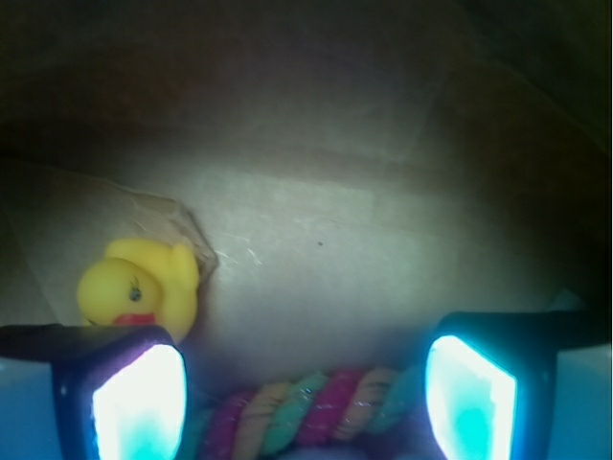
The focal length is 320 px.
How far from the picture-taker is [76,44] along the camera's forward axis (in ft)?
0.243

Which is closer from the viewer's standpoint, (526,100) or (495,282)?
(526,100)

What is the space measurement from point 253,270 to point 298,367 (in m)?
0.033

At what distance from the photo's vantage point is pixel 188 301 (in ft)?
0.278

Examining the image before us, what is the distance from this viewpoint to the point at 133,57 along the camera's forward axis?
0.081 m

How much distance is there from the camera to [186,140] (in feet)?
0.338

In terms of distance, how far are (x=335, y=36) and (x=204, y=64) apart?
0.036 metres

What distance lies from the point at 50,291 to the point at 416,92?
0.421ft

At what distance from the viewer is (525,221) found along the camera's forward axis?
0.332ft

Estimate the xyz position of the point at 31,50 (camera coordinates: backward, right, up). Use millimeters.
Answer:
(-72, -67, 47)

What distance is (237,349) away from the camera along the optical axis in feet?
0.319

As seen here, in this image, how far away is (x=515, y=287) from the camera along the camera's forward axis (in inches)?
3.89

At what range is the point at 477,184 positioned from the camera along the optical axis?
0.099m

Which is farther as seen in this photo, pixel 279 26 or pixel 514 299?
pixel 514 299

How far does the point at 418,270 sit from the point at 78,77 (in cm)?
11.7

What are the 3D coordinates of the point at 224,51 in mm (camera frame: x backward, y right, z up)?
(-81, -18, 48)

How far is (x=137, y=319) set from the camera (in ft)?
0.241

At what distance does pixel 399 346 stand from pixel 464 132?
67 mm

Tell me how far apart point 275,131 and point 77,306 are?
3.34 inches

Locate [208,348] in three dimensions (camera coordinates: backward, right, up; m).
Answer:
(-0.097, -0.026, -0.035)
